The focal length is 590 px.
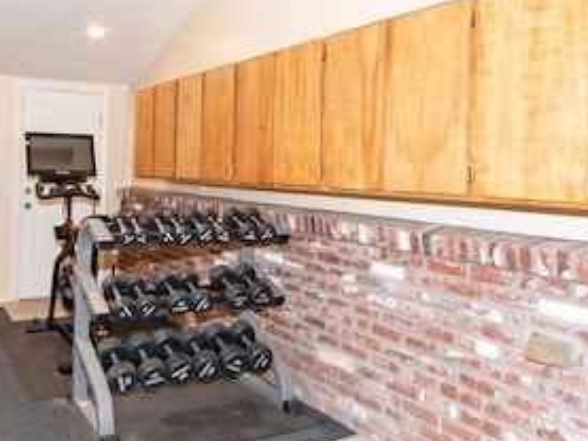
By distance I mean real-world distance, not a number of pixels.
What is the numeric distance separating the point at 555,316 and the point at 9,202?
5430mm

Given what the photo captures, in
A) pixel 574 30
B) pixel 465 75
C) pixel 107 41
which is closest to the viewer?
pixel 574 30

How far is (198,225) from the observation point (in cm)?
356

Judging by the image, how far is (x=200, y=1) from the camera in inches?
192

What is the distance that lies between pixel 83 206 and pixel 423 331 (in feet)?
15.4

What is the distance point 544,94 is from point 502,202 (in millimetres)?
438

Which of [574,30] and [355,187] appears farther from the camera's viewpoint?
[355,187]

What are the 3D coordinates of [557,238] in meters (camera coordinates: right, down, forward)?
(1.04, 0.06, 2.45)

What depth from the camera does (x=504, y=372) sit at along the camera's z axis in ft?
8.37

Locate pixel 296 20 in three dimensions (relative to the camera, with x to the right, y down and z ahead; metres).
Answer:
(0.01, -1.30, 3.76)

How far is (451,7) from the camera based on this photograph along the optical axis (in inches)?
95.9

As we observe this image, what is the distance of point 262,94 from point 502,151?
5.89ft

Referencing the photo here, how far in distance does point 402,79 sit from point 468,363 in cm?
128

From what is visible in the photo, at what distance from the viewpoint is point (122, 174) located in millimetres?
6654

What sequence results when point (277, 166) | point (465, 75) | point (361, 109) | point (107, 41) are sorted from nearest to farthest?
point (465, 75) → point (361, 109) → point (277, 166) → point (107, 41)

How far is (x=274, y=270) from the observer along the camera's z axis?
152 inches

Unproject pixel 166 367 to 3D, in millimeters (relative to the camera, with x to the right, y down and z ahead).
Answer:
(-675, 763, 3151)

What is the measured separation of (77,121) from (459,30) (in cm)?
500

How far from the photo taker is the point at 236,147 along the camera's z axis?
13.0 ft

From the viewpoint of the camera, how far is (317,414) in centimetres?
355

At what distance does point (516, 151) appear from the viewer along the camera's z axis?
7.29 feet

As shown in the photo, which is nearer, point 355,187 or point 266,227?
point 355,187
